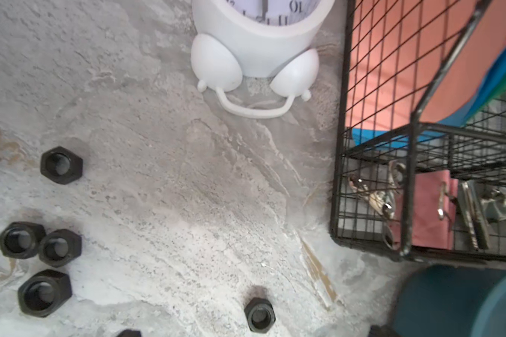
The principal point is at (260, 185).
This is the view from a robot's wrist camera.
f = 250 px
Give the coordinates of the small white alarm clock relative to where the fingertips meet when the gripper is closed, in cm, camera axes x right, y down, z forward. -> [0.3, -15.5, 5.5]
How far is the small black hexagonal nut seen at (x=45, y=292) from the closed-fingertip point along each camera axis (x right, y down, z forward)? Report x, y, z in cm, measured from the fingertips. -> [-12.0, 0.3, 4.9]
